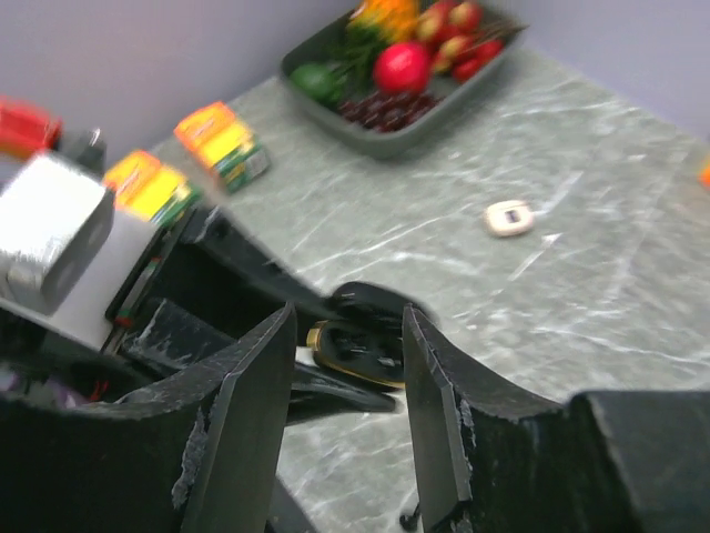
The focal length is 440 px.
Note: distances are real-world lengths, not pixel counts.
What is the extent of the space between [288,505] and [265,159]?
426 mm

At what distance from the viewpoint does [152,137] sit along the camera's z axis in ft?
2.239

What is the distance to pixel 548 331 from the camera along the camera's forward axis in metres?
0.486

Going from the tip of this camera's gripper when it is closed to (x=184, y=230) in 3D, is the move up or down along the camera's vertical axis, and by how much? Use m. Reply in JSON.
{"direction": "up", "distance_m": 0.033}

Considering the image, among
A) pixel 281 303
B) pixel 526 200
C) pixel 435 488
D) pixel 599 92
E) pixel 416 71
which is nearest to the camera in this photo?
pixel 435 488

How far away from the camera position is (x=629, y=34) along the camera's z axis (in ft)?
1.979

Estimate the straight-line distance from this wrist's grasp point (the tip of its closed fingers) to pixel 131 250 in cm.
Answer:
10.2

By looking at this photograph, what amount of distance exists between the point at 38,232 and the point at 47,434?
115 millimetres

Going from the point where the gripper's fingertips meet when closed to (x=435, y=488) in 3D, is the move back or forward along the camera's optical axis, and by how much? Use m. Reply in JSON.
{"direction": "back", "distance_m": 0.065}

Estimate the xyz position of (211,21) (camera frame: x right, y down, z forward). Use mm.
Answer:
(-222, -353, 631)

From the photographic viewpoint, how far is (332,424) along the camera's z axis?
44.8cm

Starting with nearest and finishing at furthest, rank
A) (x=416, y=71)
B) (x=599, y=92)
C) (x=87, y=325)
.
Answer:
(x=87, y=325)
(x=416, y=71)
(x=599, y=92)

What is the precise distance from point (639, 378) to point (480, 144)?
360 millimetres

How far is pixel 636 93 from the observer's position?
2.129 ft

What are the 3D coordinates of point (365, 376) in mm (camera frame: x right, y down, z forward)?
(1, 51, 197)

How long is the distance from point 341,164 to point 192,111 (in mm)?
280

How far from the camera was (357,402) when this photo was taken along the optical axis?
0.207m

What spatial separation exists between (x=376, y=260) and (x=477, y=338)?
0.151 metres

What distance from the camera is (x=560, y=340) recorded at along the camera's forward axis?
480 millimetres

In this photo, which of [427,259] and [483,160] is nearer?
[427,259]

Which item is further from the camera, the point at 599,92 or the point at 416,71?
the point at 599,92

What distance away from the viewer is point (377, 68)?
632 mm

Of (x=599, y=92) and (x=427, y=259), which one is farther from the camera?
(x=599, y=92)

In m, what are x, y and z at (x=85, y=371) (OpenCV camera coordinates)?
(-0.123, 0.048, 0.192)

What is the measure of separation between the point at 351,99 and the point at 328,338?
1.725 feet

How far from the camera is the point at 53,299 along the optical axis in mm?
145

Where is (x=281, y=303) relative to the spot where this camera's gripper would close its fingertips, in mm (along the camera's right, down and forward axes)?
(-34, 1, 62)
